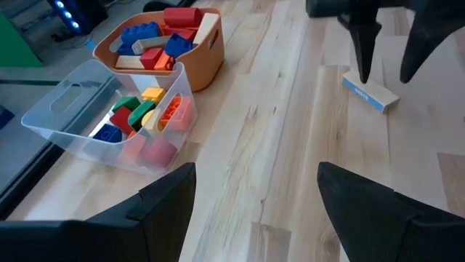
viewer distance to the plain wooden bar block @ (370, 94) (centimetres): 29.9
the plain wooden bar block @ (370, 94) lateral displacement (centimetres; count right as positive): 16.3
